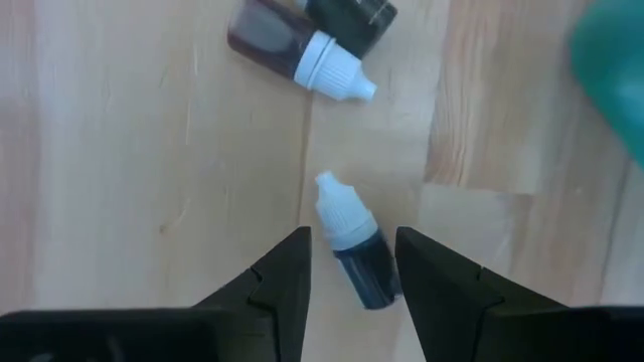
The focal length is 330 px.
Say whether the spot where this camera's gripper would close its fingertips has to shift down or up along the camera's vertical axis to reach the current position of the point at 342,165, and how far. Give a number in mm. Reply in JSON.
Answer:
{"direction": "up", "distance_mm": 25}

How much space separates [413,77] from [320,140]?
0.040m

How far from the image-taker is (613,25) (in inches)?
3.81

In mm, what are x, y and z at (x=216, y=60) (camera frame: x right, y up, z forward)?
(-37, 43, 114)

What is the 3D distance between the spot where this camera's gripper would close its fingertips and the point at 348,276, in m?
0.016

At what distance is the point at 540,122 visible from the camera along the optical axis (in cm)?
12.1

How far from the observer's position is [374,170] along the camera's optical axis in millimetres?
121

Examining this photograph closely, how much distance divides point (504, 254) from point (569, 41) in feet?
0.269

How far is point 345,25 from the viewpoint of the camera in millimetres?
99

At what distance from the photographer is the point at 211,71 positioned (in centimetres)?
11.4

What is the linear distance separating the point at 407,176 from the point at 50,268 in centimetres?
13.7

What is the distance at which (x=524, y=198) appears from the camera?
12.4 centimetres

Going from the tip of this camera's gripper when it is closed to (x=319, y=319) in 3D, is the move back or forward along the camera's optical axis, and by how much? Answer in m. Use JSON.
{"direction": "forward", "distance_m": 0.018}

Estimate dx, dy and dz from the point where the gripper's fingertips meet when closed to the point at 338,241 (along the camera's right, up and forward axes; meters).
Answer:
(-0.005, -0.002, 0.004)

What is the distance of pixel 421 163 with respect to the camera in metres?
0.121

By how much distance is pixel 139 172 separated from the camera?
0.386 feet

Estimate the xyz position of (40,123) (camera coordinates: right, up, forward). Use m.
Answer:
(-0.100, 0.021, 0.114)

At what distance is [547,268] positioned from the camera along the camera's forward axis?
12.8 centimetres

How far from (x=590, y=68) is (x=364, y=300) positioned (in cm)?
11.1

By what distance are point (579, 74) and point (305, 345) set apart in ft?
0.470

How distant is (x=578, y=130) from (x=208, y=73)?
138 mm

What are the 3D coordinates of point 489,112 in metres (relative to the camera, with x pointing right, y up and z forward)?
(0.062, 0.026, 0.120)
